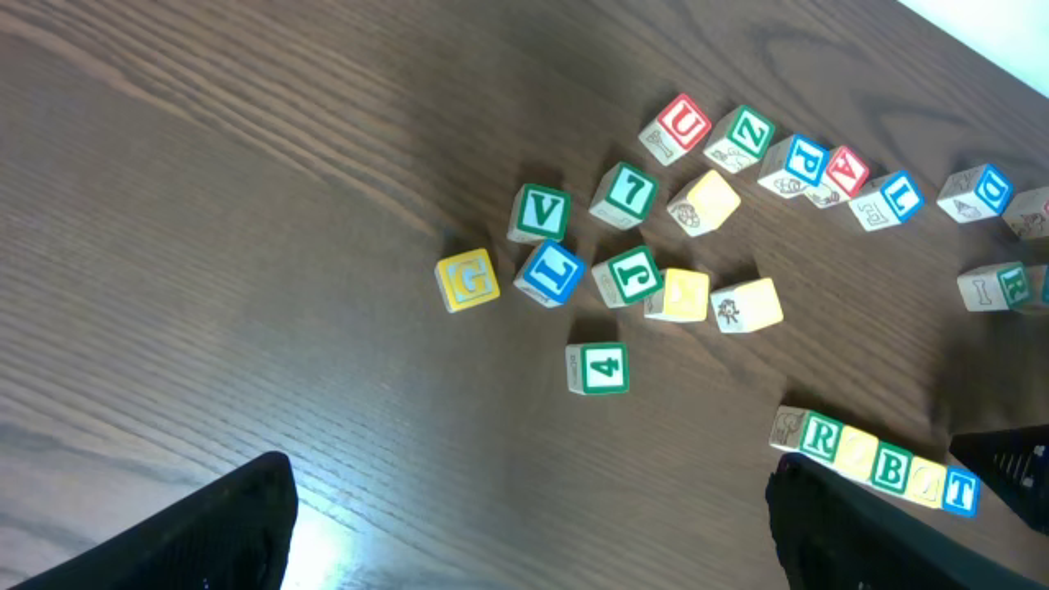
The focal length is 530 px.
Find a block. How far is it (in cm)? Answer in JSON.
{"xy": [705, 204], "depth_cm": 34.8}
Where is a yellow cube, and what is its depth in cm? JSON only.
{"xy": [926, 477], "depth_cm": 36.9}
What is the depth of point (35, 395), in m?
0.28
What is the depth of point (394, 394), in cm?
32.5
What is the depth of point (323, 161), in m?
0.33
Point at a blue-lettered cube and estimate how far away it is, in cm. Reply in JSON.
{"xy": [548, 279], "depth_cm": 32.0}
